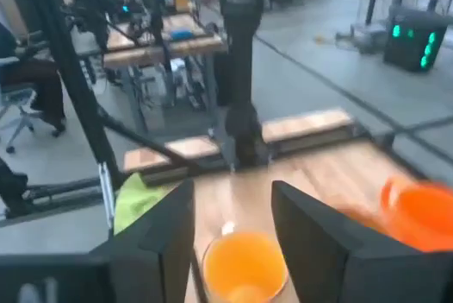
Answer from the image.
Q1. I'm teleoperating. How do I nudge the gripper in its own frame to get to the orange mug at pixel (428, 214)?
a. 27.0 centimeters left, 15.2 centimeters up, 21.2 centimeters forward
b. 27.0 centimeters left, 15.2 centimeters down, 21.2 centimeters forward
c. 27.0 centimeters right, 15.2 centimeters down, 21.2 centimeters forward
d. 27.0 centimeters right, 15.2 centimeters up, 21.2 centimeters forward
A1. c. 27.0 centimeters right, 15.2 centimeters down, 21.2 centimeters forward

